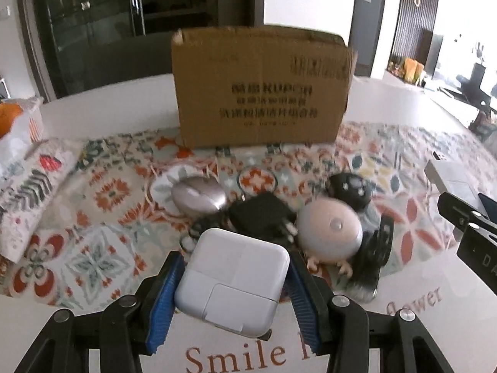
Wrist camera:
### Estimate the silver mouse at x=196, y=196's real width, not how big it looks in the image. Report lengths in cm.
approx. 5.1 cm

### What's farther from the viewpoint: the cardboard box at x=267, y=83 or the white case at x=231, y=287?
the cardboard box

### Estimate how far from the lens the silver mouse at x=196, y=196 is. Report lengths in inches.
approx. 9.2 in

